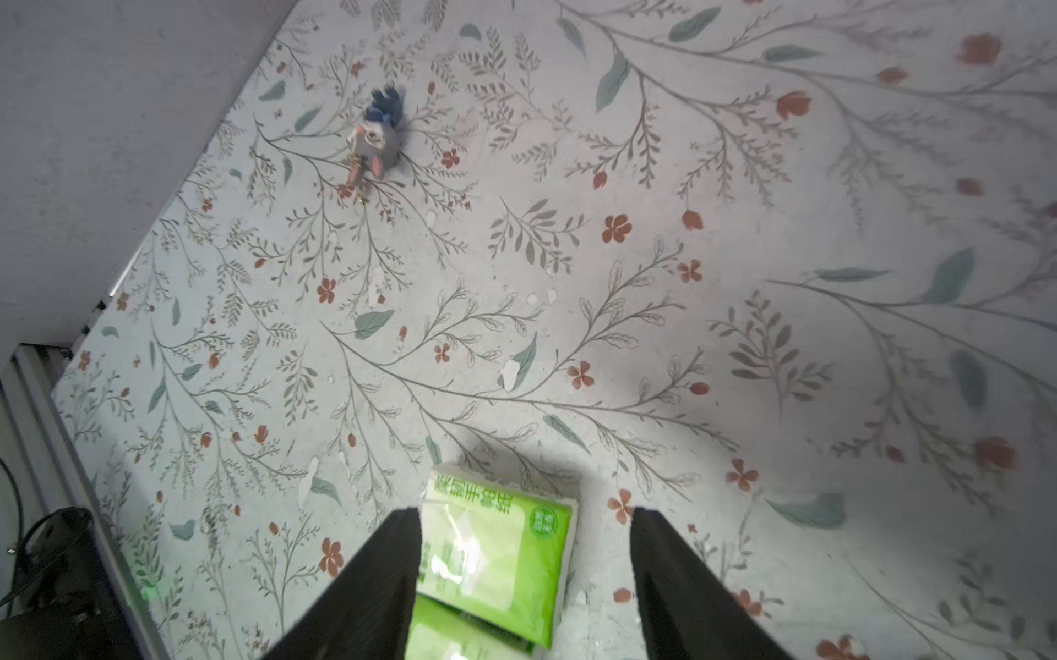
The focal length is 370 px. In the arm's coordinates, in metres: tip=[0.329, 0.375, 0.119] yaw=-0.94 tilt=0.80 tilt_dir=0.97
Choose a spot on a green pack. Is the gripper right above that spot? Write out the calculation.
Green pack: pixel (446, 636)
Where the gripper would land: (590, 487)
Offset right in the image: about -0.061 m
Offset up in the image: about -0.057 m
Image right, in the arm's axes = (cos(yaw), sin(yaw)) = (cos(-0.94), sin(-0.94)) = (0.590, -0.808)
Image up, in the arm's axes = (-sin(yaw), cos(yaw)) = (0.808, 0.590)
Move = offset right * image right + offset up * image up = -0.061 * (0.590, -0.808) + (-0.057) * (0.808, 0.590) = (-0.082, 0.016) m
New position = tip + move = (0.329, 0.375) + (-0.082, 0.016) = (0.247, 0.391) m
Length of the move = sqrt((-0.082)^2 + 0.016^2) = 0.084 m
Lined up (within 0.02 m)? 0.084 >= 0.02, so no
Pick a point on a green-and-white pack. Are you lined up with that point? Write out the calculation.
Green-and-white pack: pixel (497, 534)
Where the gripper would land: (590, 487)
Offset right in the image: about -0.037 m
Offset up in the image: about -0.017 m
Image right, in the arm's axes = (cos(yaw), sin(yaw)) = (cos(-0.94), sin(-0.94)) = (0.590, -0.808)
Image up, in the arm's axes = (-sin(yaw), cos(yaw)) = (0.808, 0.590)
Move = offset right * image right + offset up * image up = -0.037 * (0.590, -0.808) + (-0.017) * (0.808, 0.590) = (-0.036, 0.020) m
New position = tip + move = (0.329, 0.375) + (-0.036, 0.020) = (0.293, 0.395) m
Length of the move = sqrt((-0.036)^2 + 0.020^2) = 0.041 m
Lined up (within 0.02 m)? 0.041 >= 0.02, so no
